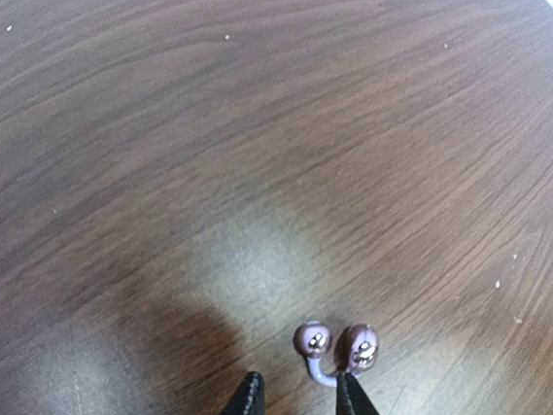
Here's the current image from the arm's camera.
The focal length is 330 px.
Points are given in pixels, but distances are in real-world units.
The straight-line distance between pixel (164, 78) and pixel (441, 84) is 16.0 cm.
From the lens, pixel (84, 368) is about 10.0 cm away.
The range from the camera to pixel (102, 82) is 14.2 cm.
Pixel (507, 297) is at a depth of 13.4 cm.
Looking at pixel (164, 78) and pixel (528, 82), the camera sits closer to pixel (164, 78).
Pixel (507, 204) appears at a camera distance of 15.3 cm.
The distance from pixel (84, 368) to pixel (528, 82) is 34.1 cm.
